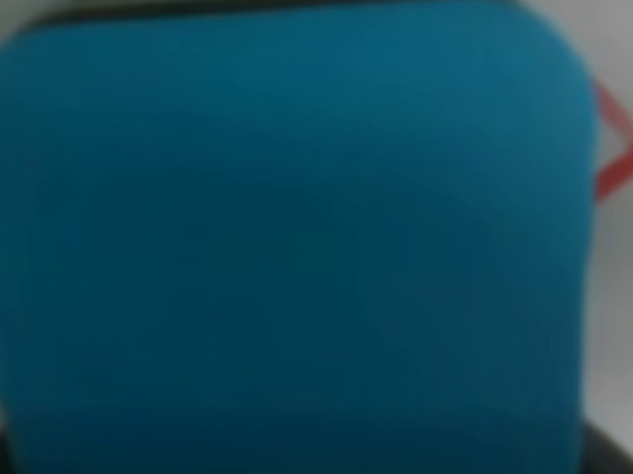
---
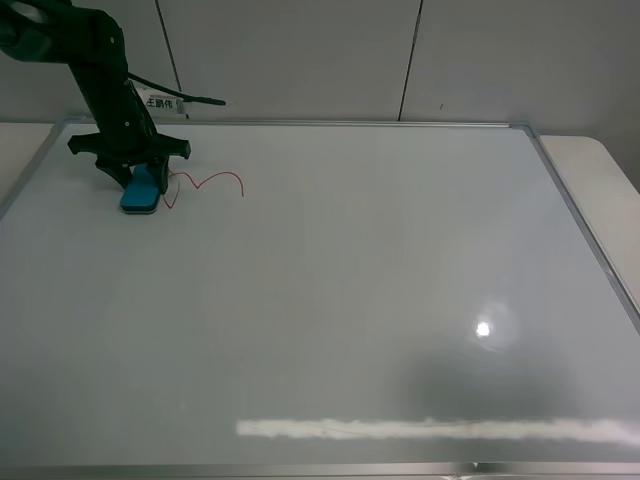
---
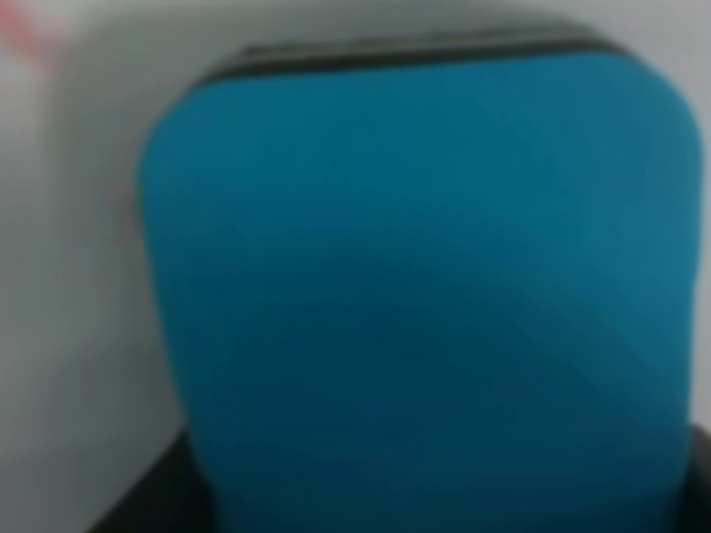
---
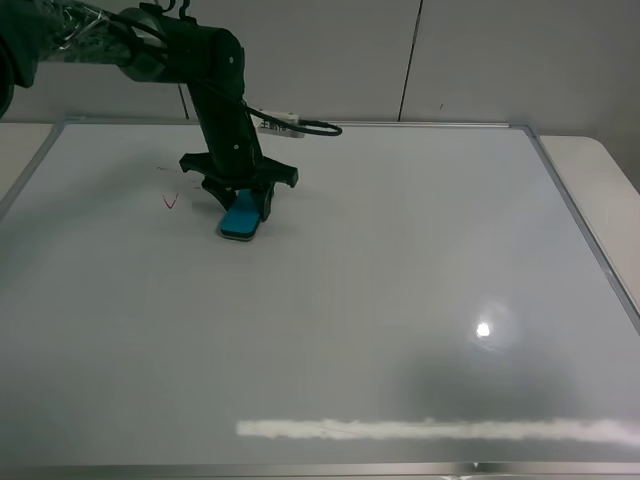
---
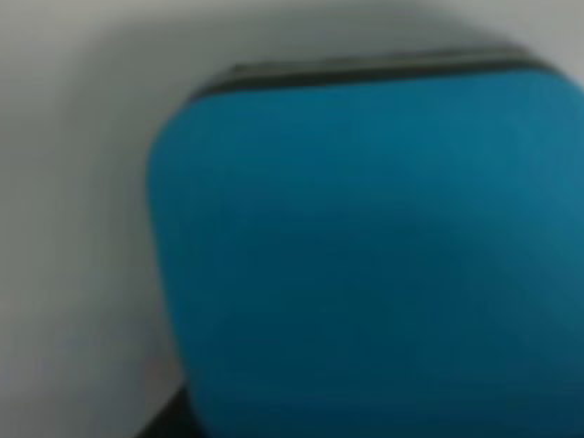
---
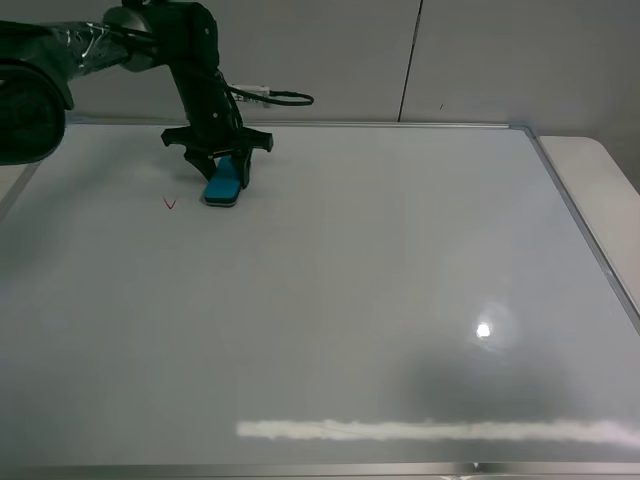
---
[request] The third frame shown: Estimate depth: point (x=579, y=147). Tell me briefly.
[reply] The range from the camera to point (x=579, y=147) is 89 mm.
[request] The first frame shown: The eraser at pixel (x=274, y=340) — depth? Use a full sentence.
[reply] From the look of it, the eraser at pixel (x=274, y=340) is 98 mm from the camera.
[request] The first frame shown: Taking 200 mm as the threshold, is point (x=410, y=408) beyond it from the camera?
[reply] no
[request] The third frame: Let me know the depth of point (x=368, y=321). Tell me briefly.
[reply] The distance from the camera to point (x=368, y=321) is 94 mm.
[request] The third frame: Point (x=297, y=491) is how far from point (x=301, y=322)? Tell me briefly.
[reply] The estimated distance from point (x=297, y=491) to point (x=301, y=322) is 18 mm.
